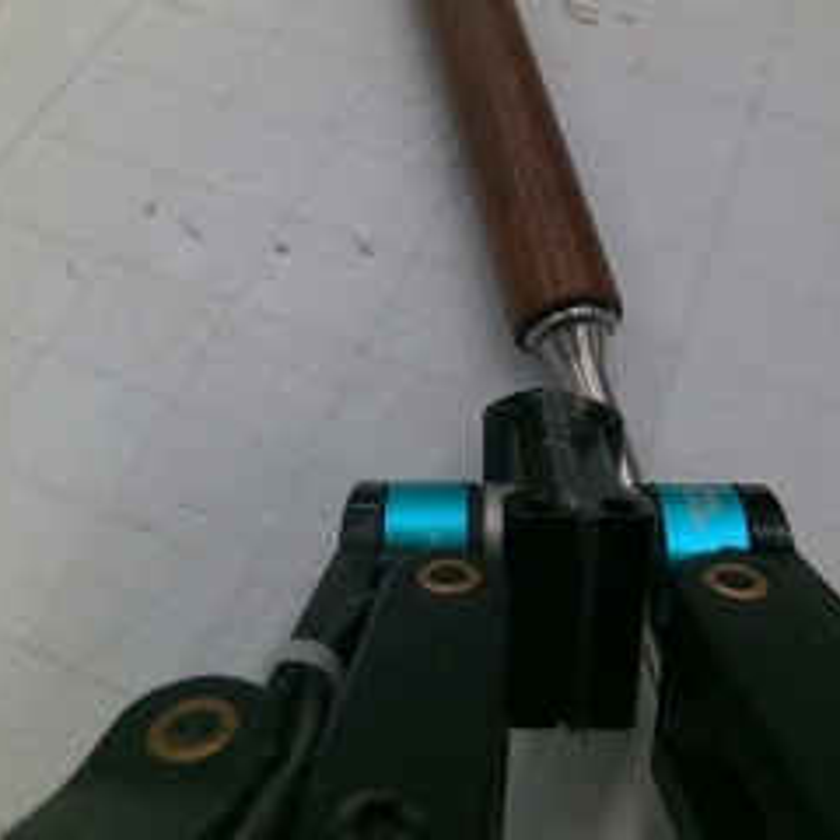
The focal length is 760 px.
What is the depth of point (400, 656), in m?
0.058
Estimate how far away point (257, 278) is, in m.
0.129
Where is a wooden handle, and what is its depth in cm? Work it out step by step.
Position in the image: (519, 159)
Endpoints: (471, 176), (564, 145)
Apparent size = √((564 − 471)² + (176 − 145)²) = 98 px
Physical size ≈ 1.6 cm
Depth = focal length × physical size / apparent size = 760 × 1.6 / 98 = 12.4 cm
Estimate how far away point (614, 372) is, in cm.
12.3
